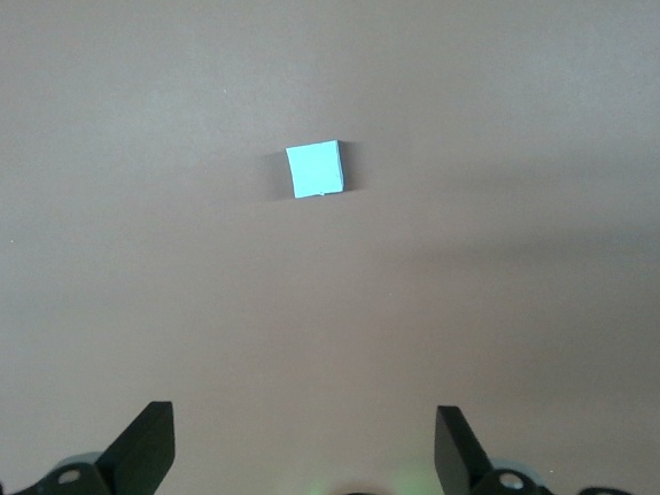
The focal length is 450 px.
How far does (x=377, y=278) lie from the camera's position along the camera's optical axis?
0.613 m

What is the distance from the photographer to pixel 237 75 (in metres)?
0.567

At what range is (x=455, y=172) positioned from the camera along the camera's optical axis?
575mm

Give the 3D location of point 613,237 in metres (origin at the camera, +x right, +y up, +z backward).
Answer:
(0.372, 0.013, -0.578)

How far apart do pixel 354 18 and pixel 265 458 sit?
640 millimetres

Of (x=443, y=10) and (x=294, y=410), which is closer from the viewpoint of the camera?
(x=443, y=10)

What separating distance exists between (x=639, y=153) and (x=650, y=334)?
0.818 feet

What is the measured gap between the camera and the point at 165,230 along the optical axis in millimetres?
618

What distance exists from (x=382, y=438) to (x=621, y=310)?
385 mm

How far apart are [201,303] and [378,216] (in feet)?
0.922

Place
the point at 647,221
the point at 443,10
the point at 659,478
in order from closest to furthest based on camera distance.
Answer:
the point at 443,10 < the point at 647,221 < the point at 659,478

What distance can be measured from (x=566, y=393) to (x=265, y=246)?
48.0 cm

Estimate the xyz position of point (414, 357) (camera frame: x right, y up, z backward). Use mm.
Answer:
(122, -159, -634)

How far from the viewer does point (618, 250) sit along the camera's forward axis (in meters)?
0.581

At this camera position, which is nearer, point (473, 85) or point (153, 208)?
point (473, 85)

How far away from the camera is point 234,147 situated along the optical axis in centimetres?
58.7

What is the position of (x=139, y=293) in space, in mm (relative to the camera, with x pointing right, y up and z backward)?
(-276, -67, -641)

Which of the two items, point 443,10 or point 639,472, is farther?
point 639,472

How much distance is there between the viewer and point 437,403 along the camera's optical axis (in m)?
0.648

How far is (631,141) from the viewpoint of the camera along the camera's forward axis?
551mm

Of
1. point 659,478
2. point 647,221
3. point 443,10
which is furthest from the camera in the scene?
point 659,478

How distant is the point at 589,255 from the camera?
58.5 centimetres

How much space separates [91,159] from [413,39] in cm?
44.7
